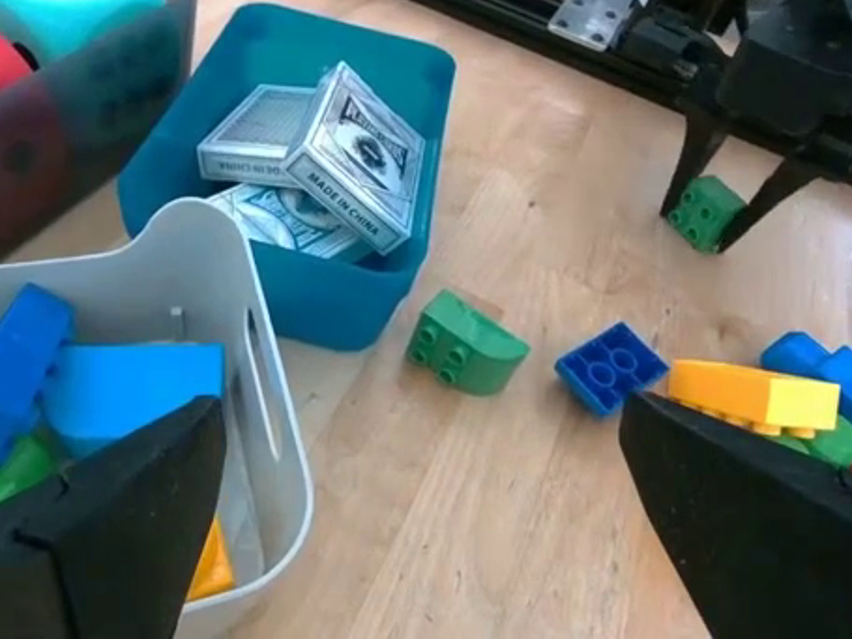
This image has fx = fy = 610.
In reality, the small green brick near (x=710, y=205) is 3.2 cm wide.
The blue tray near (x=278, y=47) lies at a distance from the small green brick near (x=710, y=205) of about 27.6 cm.
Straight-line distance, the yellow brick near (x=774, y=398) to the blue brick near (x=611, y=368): 6.5 cm.
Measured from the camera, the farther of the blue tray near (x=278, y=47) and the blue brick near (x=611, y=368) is the blue tray.
